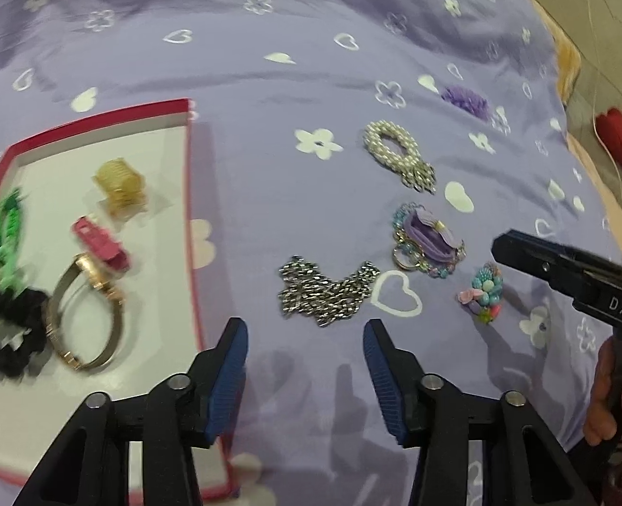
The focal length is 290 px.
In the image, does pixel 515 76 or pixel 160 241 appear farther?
pixel 515 76

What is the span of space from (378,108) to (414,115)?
5.2 cm

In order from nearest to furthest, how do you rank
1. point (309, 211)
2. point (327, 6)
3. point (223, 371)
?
point (223, 371)
point (309, 211)
point (327, 6)

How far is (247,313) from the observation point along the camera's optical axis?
0.534ft

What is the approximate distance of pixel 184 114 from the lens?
23.1 centimetres

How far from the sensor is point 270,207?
0.680 feet

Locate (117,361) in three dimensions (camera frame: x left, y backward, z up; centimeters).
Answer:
(10.8, -13.2, -6.1)

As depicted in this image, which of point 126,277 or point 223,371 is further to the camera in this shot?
point 126,277

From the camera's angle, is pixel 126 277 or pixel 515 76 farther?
pixel 515 76

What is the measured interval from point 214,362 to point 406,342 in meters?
0.12

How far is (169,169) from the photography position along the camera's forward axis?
0.21 metres

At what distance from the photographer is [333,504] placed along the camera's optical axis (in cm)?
10.6

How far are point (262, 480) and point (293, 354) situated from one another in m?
0.07

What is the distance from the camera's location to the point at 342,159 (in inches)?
9.76

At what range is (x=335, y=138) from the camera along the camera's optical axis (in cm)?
26.0

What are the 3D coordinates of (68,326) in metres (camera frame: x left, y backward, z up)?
(0.150, -0.133, -0.046)

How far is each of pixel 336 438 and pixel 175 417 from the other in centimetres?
9.7

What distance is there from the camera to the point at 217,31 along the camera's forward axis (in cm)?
29.6

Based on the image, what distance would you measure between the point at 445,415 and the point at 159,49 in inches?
16.62

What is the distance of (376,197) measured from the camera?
0.769 feet

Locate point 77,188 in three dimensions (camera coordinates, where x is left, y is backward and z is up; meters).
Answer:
(0.194, -0.184, 0.054)

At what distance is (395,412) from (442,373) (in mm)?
106

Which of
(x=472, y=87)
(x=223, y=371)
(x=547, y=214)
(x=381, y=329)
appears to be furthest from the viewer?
(x=472, y=87)
